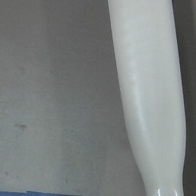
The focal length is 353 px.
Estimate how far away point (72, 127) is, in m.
0.277
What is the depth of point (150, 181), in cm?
21.6
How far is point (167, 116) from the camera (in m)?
0.211
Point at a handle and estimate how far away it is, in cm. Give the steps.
Position in the image: (150, 90)
Endpoints: (126, 125), (185, 117)
Apparent span = sqrt((185 - 126)^2 + (125 - 117)^2) = 60 px
Real span: about 3.6 cm
Depth = focal length * real span / apparent span = 353 * 3.6 / 60 = 21.2 cm
